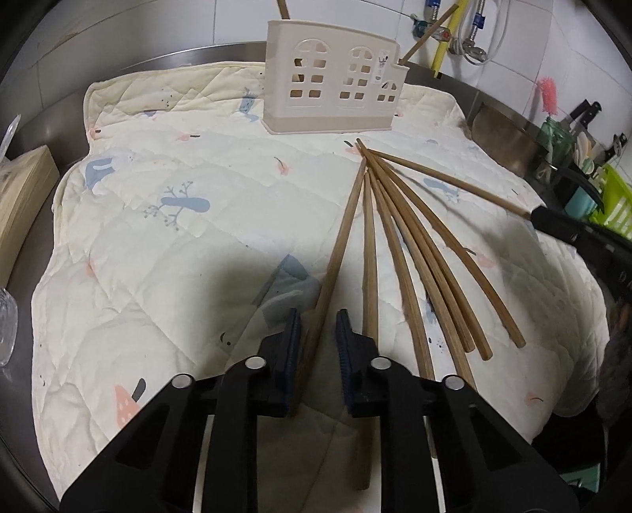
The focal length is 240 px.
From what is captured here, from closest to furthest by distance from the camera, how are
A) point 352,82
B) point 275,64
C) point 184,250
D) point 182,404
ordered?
point 182,404, point 184,250, point 275,64, point 352,82

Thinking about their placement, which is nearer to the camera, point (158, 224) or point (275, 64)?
point (158, 224)

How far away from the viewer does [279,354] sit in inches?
3.17

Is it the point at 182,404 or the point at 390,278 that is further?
the point at 390,278

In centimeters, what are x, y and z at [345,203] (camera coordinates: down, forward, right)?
(-4.3, 19.6, 2.2)

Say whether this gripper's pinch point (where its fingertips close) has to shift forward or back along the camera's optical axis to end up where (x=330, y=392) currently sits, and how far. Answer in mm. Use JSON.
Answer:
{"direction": "back", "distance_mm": 25}

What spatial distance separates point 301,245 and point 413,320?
0.086 meters

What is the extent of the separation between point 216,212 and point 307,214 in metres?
0.069

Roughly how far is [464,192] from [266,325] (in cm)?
25.7

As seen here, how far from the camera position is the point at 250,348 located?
11.4 cm

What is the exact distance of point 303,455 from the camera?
8.3cm

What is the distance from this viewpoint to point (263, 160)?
22.1 cm

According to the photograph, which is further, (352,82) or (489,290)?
(352,82)

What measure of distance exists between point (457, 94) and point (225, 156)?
22.72 inches

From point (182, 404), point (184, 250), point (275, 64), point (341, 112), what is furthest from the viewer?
point (341, 112)

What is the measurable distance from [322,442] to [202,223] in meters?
0.157

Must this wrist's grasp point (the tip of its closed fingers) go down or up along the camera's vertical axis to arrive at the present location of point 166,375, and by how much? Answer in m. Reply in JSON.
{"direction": "down", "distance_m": 0.026}

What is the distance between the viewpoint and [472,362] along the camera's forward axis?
0.118m

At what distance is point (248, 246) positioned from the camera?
0.155 m

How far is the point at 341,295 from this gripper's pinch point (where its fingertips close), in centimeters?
2.0

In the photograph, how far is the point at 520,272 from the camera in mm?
174

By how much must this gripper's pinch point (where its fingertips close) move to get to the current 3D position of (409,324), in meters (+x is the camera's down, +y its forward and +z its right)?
(0.007, 0.003, 0.054)

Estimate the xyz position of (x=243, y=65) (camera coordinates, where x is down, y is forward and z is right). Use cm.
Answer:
(-27.3, 25.9, -10.7)

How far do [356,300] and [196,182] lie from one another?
6.55 inches

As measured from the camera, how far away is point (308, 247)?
0.161 m

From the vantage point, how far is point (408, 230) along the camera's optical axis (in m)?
0.179

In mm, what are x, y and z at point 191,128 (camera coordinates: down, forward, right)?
(-165, 255, -165)
